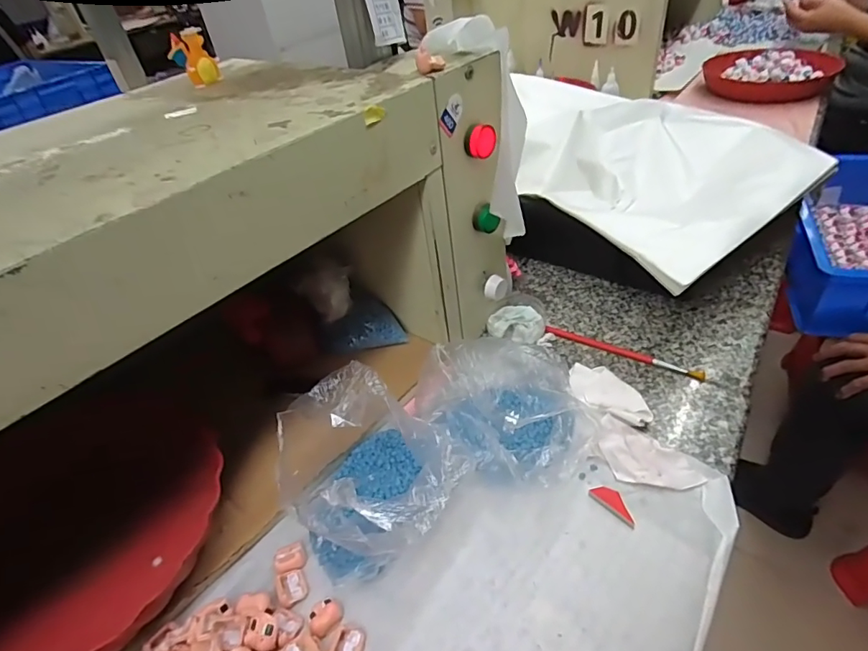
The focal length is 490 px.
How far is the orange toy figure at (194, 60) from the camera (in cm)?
43.1
